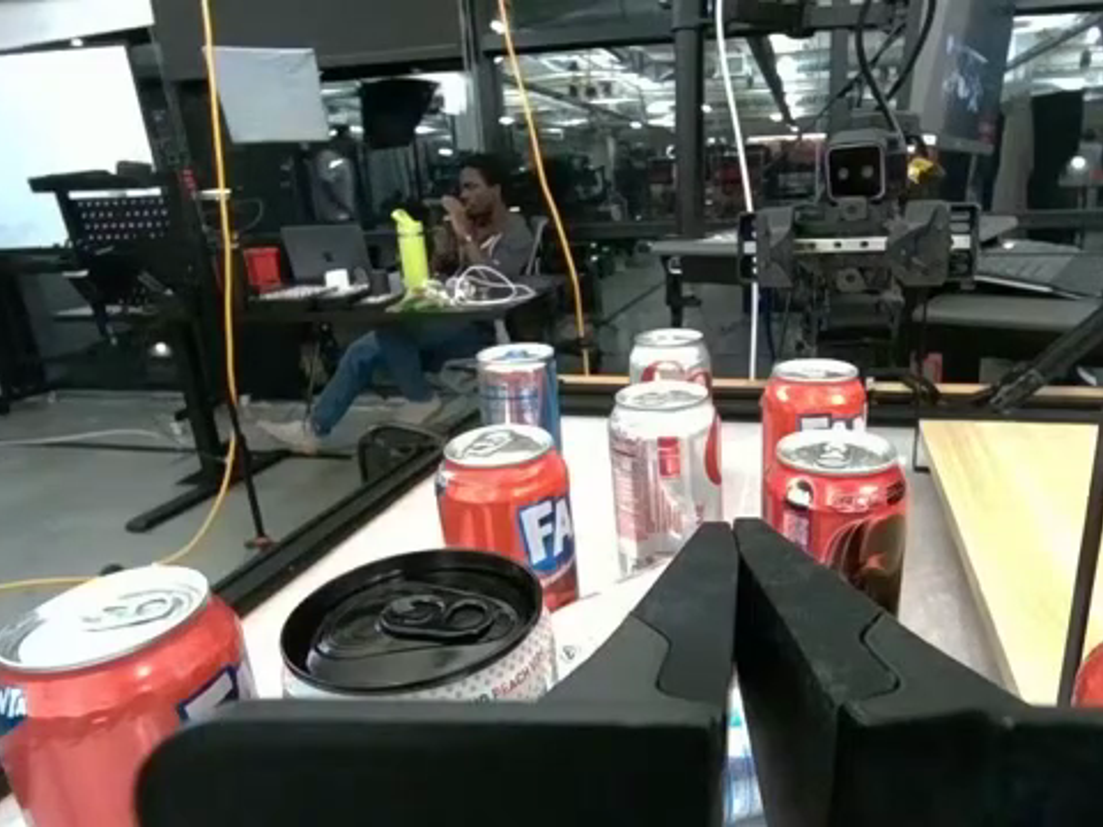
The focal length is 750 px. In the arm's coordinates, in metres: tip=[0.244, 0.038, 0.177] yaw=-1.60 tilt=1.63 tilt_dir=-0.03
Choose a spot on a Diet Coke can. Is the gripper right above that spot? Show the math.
Diet Coke can: at (665, 423)
Going straight down, the gripper lands: below the image
Gap right in the image ≈ -0.007 m
Gap up in the image ≈ 0.293 m
Image right, in the arm's axes = (cos(yaw), sin(yaw)) = (cos(-1.60), sin(-1.60)) = (-0.029, -1.000)
Image up, in the arm's axes = (-sin(yaw), cos(yaw)) = (1.000, -0.029)
Move = gap right × image right + gap up × image up = -0.007 × (-0.029, -1.000) + 0.293 × (1.000, -0.029) = (0.293, -0.001) m
Goal = tip + move = (0.244, 0.038) + (0.293, -0.001) = (0.537, 0.037) m
Distance to move = √(0.293² + (-0.001)²) = 0.293 m
Lined up (within 0.02 m)? 0.293 ≥ 0.02, so no
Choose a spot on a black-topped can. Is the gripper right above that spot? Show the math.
Black-topped can: at (426, 628)
Going straight down, the gripper lands: below the image
Gap right in the image ≈ -0.060 m
Gap up in the image ≈ 0.041 m
Image right, in the arm's axes = (cos(yaw), sin(yaw)) = (cos(-1.60), sin(-1.60)) = (-0.029, -1.000)
Image up, in the arm's axes = (-sin(yaw), cos(yaw)) = (1.000, -0.029)
Move = gap right × image right + gap up × image up = -0.060 × (-0.029, -1.000) + 0.041 × (1.000, -0.029) = (0.043, 0.059) m
Goal = tip + move = (0.244, 0.038) + (0.043, 0.059) = (0.287, 0.097) m
Distance to move = √(0.043² + 0.059²) = 0.073 m
Lined up (within 0.02 m)? 0.073 ≥ 0.02, so no
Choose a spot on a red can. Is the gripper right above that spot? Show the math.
Red can: at (120, 662)
Going straight down, the gripper lands: below the image
Gap right in the image ≈ -0.168 m
Gap up in the image ≈ 0.086 m
Image right, in the arm's axes = (cos(yaw), sin(yaw)) = (cos(-1.60), sin(-1.60)) = (-0.029, -1.000)
Image up, in the arm's axes = (-sin(yaw), cos(yaw)) = (1.000, -0.029)
Move = gap right × image right + gap up × image up = -0.168 × (-0.029, -1.000) + 0.086 × (1.000, -0.029) = (0.091, 0.166) m
Goal = tip + move = (0.244, 0.038) + (0.091, 0.166) = (0.335, 0.204) m
Distance to move = √(0.091² + 0.166²) = 0.189 m
Lined up (within 0.02 m)? 0.189 ≥ 0.02, so no
